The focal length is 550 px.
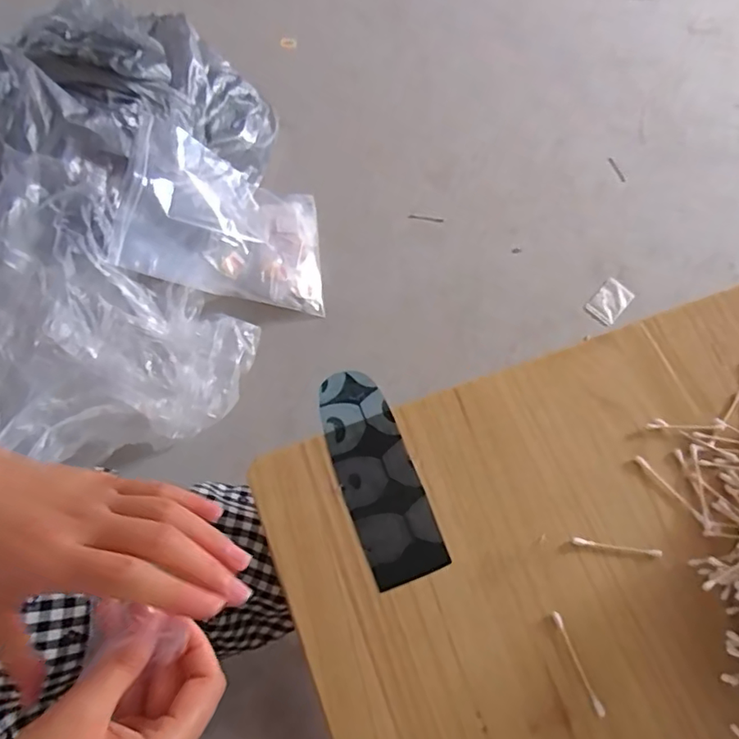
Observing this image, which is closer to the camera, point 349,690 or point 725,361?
point 349,690

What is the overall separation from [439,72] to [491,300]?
0.596 meters

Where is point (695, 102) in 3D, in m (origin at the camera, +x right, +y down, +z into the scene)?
(0.758, -0.621, 1.280)

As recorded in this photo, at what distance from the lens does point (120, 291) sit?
86.7 centimetres

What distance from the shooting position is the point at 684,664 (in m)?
0.408

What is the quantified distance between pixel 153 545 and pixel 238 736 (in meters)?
0.680

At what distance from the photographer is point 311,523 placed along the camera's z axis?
0.420m

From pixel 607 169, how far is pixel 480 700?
3.802ft

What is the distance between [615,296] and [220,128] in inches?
32.69

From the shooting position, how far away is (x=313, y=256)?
1.058 m

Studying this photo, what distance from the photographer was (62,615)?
0.391 metres

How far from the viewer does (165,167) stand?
0.914 m

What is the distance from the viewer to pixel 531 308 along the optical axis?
3.483ft

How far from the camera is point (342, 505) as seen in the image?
1.398 ft

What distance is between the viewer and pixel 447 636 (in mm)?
399

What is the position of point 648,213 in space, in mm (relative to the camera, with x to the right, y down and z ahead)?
(607, -340, 1197)

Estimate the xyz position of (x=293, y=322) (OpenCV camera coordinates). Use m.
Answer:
(-0.143, -0.089, 1.035)

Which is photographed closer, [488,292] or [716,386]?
[716,386]

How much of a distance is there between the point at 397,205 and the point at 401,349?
12.93 inches

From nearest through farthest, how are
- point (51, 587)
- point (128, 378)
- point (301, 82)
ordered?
point (51, 587), point (128, 378), point (301, 82)

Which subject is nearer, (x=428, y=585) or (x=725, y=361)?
(x=428, y=585)

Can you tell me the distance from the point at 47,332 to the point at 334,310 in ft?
1.585

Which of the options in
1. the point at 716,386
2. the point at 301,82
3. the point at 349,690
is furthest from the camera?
the point at 301,82
